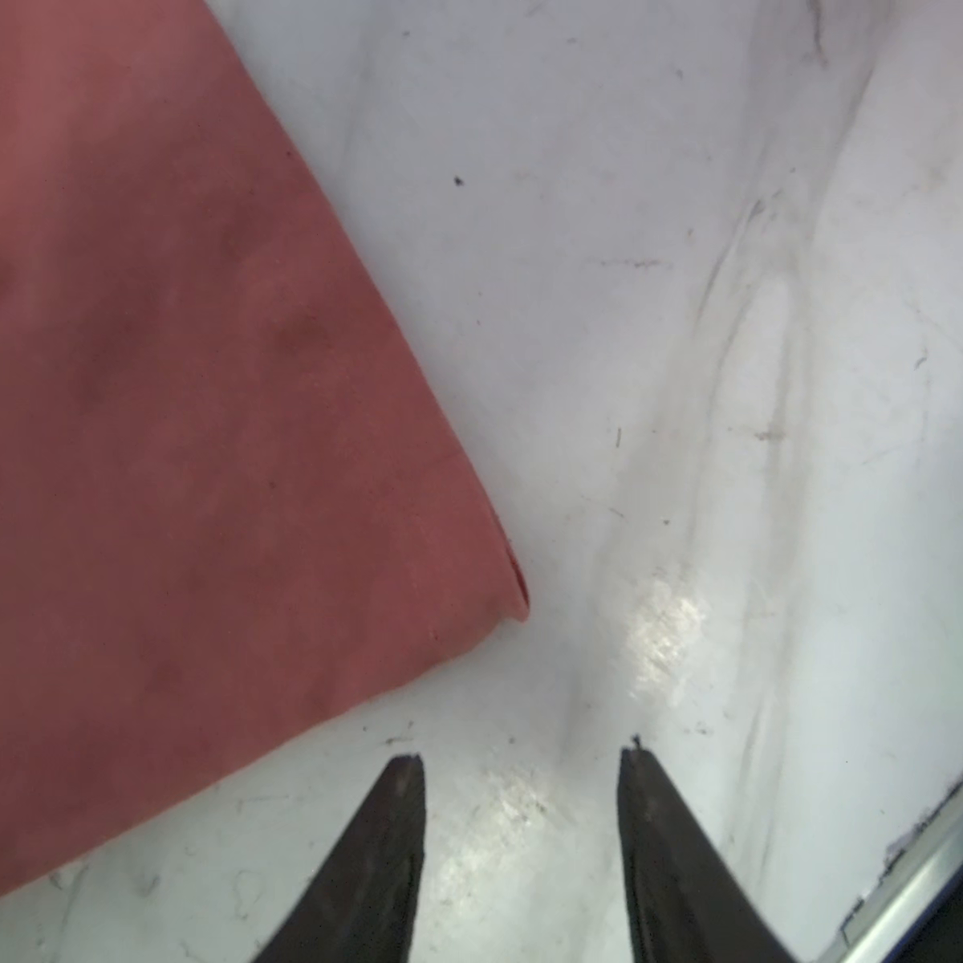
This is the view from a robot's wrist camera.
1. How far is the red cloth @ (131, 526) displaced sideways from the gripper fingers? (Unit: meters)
Left 0.089 meters.
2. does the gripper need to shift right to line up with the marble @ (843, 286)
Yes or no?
Yes.
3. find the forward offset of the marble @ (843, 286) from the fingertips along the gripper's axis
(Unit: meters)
0.068 meters.
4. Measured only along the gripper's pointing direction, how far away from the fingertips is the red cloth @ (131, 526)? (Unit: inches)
1.6 inches.
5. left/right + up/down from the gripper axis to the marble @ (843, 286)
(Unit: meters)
Right 0.073 meters, then up 0.069 meters.
